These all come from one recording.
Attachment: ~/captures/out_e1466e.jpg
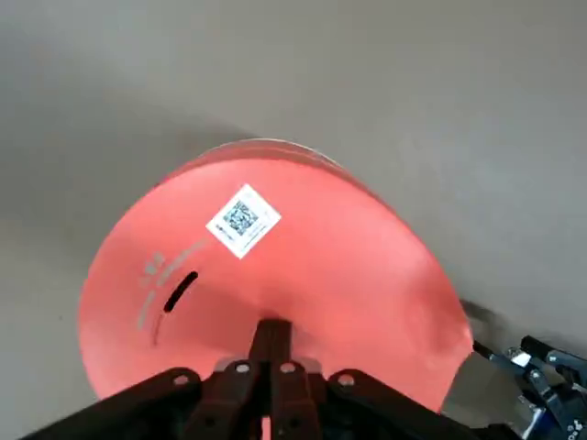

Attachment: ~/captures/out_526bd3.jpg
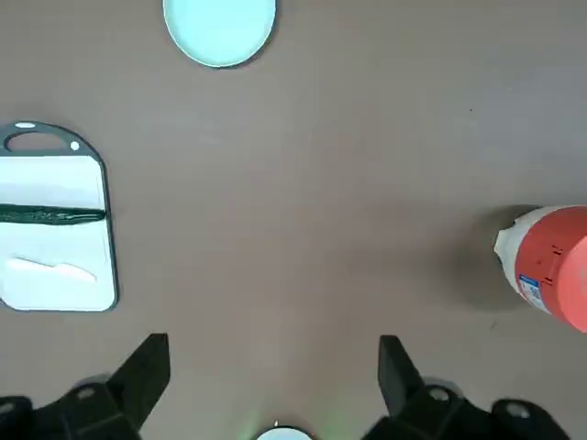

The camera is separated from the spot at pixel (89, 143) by 650 mm.
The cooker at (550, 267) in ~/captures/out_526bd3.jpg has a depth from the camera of 482 mm.
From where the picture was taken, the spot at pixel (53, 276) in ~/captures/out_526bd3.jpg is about 697 mm away.
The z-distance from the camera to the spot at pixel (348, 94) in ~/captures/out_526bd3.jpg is 609 mm.
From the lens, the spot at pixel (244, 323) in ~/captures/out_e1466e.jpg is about 155 mm away.
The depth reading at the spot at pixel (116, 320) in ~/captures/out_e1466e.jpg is 154 mm.
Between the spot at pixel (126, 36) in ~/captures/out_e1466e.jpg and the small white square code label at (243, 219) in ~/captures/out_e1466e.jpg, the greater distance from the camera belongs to the spot at pixel (126, 36) in ~/captures/out_e1466e.jpg.
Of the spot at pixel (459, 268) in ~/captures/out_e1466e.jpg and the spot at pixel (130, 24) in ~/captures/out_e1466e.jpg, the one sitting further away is the spot at pixel (459, 268) in ~/captures/out_e1466e.jpg.
